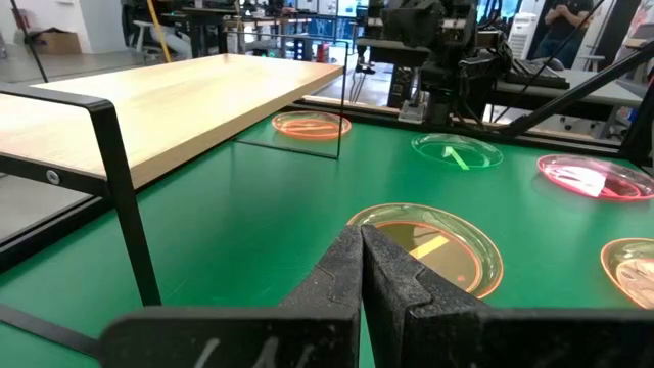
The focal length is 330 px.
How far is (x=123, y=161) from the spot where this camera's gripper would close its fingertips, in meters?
0.116

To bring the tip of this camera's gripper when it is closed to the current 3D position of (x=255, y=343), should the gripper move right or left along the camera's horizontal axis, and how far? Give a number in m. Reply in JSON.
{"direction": "left", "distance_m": 0.018}

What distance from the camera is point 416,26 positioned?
1.633ft

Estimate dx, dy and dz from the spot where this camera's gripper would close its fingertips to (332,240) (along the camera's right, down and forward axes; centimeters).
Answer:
(-0.7, 4.0, 25.6)

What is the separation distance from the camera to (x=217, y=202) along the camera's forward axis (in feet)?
1.381

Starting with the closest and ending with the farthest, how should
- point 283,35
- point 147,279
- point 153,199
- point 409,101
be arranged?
point 147,279, point 153,199, point 409,101, point 283,35

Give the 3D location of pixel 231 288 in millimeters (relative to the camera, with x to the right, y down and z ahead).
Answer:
(-88, 90, 294)

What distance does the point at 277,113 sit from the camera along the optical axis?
743mm

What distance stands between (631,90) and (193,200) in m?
1.197

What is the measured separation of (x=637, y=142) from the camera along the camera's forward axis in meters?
0.625

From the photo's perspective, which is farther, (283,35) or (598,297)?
(283,35)

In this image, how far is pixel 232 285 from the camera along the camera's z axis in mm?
298

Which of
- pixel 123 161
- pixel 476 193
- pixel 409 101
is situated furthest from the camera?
pixel 409 101

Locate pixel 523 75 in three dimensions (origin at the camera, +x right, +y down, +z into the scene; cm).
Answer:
(57.8, -33.5, 97.5)

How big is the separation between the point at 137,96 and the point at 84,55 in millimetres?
6642

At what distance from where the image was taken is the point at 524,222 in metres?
0.420

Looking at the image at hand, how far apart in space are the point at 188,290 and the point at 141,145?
0.151 metres

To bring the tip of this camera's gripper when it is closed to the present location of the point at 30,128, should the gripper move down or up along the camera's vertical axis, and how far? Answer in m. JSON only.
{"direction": "up", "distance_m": 0.057}

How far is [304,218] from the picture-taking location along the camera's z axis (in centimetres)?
40.1

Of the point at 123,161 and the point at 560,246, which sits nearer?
the point at 123,161

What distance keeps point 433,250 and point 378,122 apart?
1.461ft

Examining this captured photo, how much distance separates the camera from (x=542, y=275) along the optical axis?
1.092ft

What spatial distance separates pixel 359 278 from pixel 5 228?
41.7cm

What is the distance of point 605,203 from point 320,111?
553mm

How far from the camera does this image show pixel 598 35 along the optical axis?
4.052 m

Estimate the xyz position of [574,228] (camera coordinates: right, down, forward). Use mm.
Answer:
(311, 52, 415)
